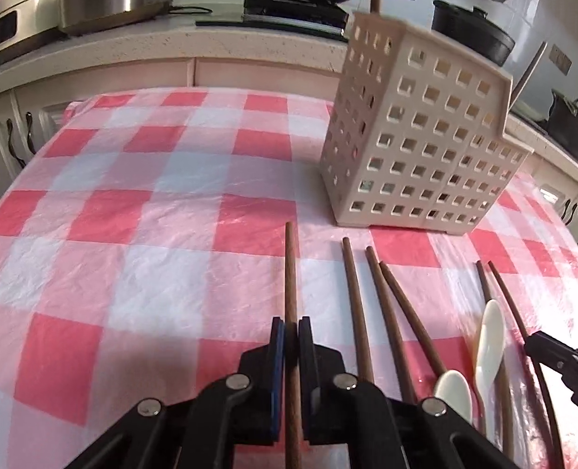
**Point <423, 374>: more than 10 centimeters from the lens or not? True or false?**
true

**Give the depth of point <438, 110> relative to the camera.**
about 13.9 centimeters

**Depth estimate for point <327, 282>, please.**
about 17.4 centimeters

